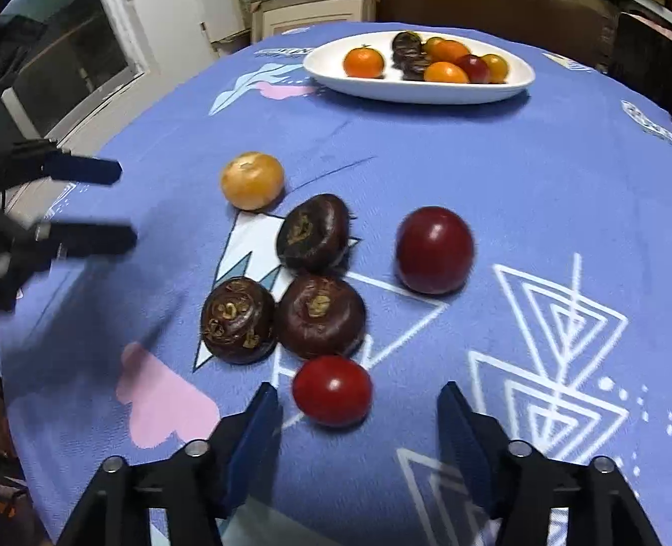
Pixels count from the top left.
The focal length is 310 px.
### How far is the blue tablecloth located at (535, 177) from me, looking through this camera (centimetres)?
18.0

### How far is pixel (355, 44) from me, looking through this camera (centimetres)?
34.1

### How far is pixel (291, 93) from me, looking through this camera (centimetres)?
31.1

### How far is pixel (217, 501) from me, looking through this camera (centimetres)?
5.7

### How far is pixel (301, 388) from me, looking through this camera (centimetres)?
11.1

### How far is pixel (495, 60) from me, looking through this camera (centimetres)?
24.1

